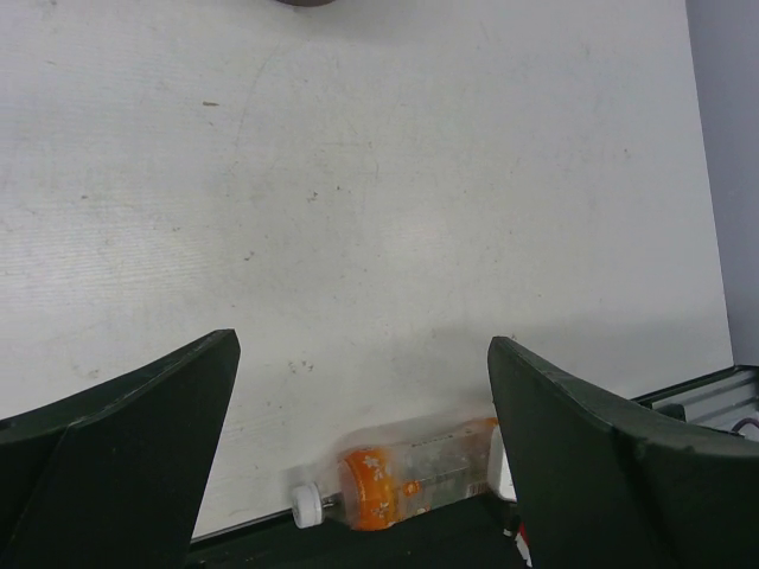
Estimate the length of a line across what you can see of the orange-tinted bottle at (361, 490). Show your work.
Physical size ≈ 17.4 cm
Edge pixels: (293, 506), (486, 461)
Size in the image = √((486 − 293)² + (506 − 461)²) = 198 px
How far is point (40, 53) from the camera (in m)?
0.334
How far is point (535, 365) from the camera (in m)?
0.113
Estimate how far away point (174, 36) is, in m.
0.375
